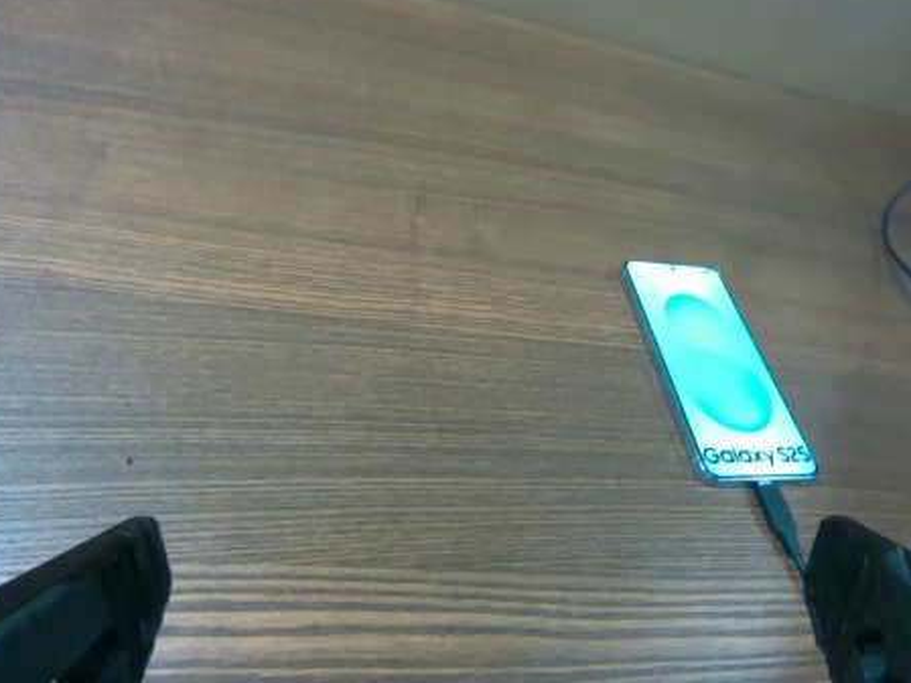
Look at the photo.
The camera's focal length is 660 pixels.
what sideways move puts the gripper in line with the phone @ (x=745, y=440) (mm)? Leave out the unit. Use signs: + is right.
127
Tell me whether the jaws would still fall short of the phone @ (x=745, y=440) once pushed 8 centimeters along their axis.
Yes.
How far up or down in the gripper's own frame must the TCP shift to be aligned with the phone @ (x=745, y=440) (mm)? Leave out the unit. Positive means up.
-127
